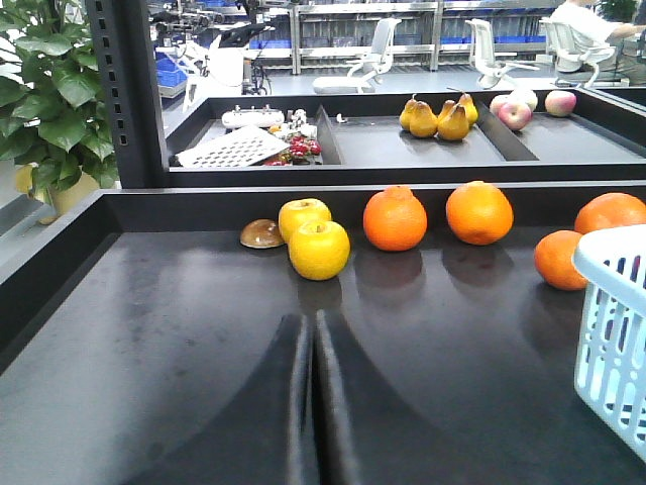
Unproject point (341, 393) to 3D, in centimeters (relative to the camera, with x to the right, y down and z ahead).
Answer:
(0.5, 2.8, 7.9)

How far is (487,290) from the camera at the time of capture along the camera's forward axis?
0.648 m

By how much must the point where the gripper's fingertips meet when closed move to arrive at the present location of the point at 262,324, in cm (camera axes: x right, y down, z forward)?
(-5.4, 9.5, 45.7)

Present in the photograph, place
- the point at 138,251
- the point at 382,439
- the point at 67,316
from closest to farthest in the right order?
the point at 382,439 < the point at 67,316 < the point at 138,251

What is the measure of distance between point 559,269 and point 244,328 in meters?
0.394

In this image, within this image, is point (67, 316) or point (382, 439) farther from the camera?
point (67, 316)

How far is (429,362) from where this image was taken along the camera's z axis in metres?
0.520

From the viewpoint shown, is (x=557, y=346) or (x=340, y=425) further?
(x=557, y=346)

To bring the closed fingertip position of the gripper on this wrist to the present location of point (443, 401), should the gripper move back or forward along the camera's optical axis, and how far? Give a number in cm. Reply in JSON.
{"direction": "forward", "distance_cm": 34.6}

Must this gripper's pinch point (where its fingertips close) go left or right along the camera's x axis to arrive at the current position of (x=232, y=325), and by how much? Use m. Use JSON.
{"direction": "left", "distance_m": 0.089}

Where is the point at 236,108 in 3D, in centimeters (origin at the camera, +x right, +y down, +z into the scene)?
(-21.3, -32.2, 146.3)

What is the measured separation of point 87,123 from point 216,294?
1832 millimetres

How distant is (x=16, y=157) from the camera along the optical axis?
2.210 metres

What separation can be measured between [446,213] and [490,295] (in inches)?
6.70

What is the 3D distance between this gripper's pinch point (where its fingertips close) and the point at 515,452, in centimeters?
37.8

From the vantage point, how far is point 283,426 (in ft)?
0.228

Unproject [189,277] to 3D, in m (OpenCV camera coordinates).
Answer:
(-0.164, 0.082, 0.680)

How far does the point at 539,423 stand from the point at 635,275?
0.166m

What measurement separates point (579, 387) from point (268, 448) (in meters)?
0.476

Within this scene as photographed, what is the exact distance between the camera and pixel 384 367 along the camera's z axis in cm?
51.2

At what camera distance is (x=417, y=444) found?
65 mm

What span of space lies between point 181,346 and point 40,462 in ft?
0.551

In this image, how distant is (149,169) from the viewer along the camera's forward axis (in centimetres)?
85.9

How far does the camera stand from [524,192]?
2.616 ft

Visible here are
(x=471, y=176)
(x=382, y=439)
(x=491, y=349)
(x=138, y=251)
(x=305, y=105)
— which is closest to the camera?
(x=382, y=439)

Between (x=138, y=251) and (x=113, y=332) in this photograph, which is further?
(x=138, y=251)

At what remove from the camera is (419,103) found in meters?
1.316
